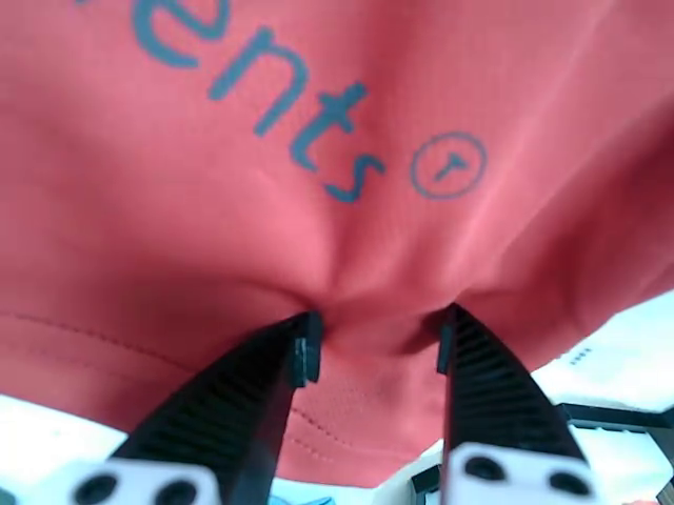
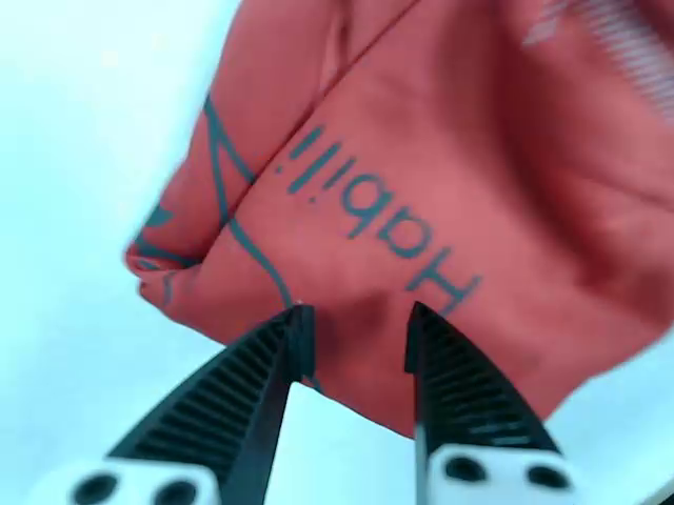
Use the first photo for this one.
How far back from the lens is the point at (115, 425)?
123 mm
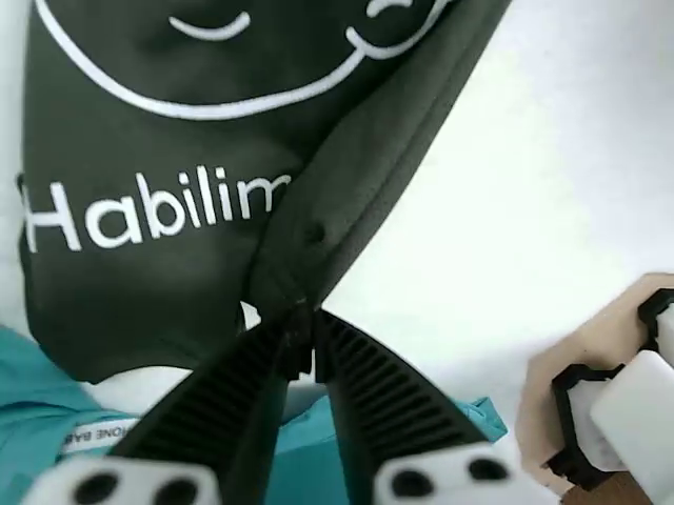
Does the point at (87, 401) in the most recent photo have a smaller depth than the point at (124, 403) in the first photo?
no
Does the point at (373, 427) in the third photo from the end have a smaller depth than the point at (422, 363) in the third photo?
yes
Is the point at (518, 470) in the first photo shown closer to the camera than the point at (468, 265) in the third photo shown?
yes
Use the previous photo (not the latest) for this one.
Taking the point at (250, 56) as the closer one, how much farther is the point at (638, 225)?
21 mm
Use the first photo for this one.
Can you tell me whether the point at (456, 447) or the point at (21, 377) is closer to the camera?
the point at (456, 447)
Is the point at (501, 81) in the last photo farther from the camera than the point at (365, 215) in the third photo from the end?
yes
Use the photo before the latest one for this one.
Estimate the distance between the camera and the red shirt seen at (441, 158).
140 mm
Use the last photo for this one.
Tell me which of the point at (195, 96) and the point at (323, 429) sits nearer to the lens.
the point at (195, 96)
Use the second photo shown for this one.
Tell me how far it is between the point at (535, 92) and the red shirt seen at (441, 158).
29 mm
